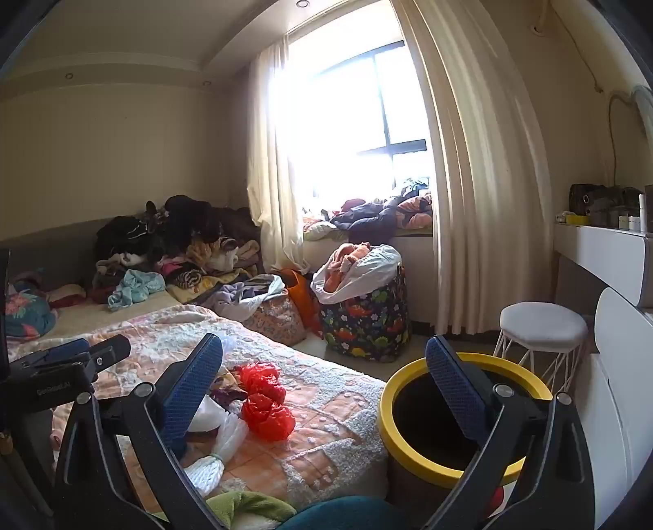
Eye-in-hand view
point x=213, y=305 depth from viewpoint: 154.1 centimeters
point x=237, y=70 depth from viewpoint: 204.5 centimeters
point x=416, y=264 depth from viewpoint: 142.6 centimeters
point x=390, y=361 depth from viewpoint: 126.5 centimeters
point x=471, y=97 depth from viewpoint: 94.4 centimeters
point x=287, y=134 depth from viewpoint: 178.5 centimeters
